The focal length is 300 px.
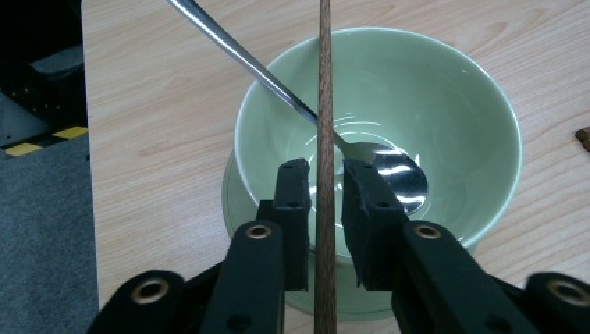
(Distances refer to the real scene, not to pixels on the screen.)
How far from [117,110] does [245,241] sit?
22.4cm

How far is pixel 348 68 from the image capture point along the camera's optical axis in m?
0.170

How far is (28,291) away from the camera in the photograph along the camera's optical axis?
80.6cm

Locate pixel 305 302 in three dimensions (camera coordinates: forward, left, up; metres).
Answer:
(0.159, -0.006, -0.072)

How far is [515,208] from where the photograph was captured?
0.177 m

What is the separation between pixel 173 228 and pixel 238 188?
0.158 ft

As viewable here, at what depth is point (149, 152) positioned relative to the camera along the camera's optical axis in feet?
0.716

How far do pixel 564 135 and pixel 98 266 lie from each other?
309 millimetres

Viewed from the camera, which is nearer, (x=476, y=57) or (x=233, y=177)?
(x=233, y=177)

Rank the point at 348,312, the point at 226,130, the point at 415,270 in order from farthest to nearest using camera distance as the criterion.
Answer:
the point at 226,130, the point at 348,312, the point at 415,270

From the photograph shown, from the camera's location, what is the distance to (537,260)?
16.3 centimetres

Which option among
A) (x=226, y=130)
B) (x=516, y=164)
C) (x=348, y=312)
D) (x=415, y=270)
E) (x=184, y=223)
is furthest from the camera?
(x=226, y=130)

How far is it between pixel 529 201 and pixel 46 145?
51.67 inches

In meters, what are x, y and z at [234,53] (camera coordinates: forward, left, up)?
(0.142, 0.028, 0.053)

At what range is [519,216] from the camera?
0.574 feet

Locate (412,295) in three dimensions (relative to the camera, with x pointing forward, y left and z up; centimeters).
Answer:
(6.7, -2.7, -2.9)

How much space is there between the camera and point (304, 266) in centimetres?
7.7

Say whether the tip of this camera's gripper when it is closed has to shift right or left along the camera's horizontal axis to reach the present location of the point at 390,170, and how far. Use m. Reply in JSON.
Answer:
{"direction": "right", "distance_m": 0.041}

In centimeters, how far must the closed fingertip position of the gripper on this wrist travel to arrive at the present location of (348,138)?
8.8

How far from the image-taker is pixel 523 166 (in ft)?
0.619

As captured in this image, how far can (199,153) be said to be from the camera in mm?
214

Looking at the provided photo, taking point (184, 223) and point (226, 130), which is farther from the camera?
point (226, 130)

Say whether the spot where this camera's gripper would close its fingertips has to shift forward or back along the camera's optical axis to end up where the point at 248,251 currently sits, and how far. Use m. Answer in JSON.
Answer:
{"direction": "back", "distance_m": 0.047}

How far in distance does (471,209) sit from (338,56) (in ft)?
0.331

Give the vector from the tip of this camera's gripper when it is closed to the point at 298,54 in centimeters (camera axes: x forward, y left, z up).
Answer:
(4.5, 0.8, 6.5)

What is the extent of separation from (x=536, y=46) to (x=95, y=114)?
352 mm

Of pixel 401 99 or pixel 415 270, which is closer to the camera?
pixel 415 270
